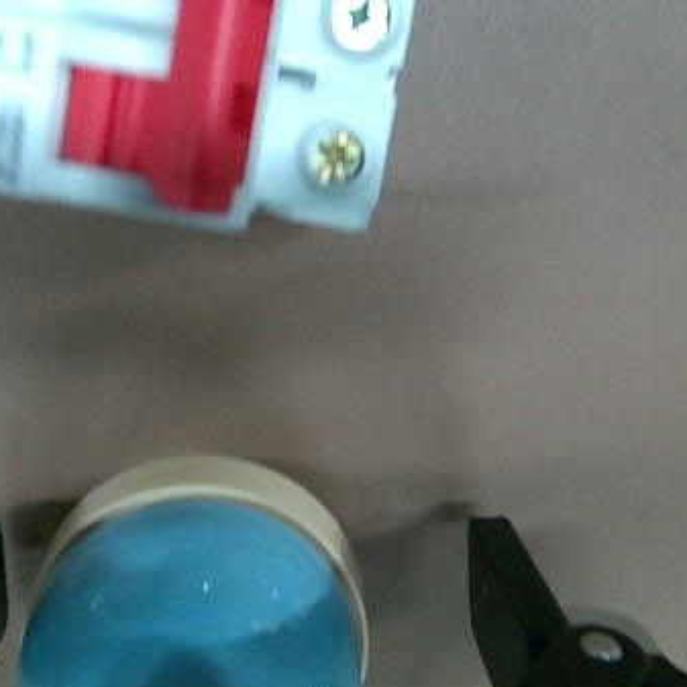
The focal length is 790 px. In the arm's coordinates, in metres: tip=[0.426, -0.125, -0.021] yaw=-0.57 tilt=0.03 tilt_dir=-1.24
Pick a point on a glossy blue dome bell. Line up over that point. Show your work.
Glossy blue dome bell: pixel (194, 622)
Going straight down, the gripper lands at: (235, 534)
Error right in the picture ≈ -0.005 m
Error up in the picture ≈ 0.009 m, ignoring height (the point only appears below the landing spot because of the viewpoint)
Picture right, in the arm's axes = (cos(yaw), sin(yaw)) = (cos(-0.57), sin(-0.57)) = (0.842, -0.540)
Picture up, in the arm's axes = (-sin(yaw), cos(yaw)) = (0.540, 0.842)
Move = error right × picture right + error up × picture up = -0.005 × (0.842, -0.540) + 0.009 × (0.540, 0.842) = (0.001, 0.010) m
Goal = tip + move = (0.426, -0.125) + (0.001, 0.010) = (0.427, -0.115) m
Length of the move = √(0.001² + 0.010²) = 0.010 m
Lined up already (within 0.02 m)? 0.010 < 0.02, so yes
